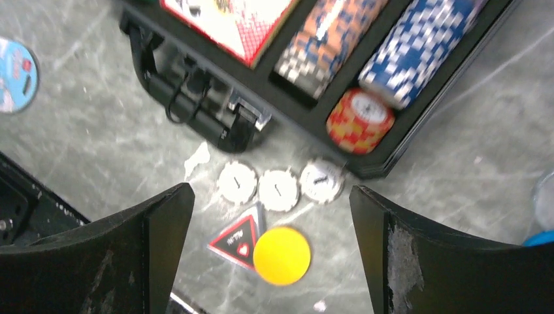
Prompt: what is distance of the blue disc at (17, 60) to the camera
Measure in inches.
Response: 12.4

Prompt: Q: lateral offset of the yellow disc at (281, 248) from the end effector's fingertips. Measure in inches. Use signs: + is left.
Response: -0.2

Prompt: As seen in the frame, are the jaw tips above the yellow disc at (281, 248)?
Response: Yes

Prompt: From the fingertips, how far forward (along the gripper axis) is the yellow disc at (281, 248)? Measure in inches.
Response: 0.7

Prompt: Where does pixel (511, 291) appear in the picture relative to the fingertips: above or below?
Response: Below

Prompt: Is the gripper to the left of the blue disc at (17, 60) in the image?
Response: No

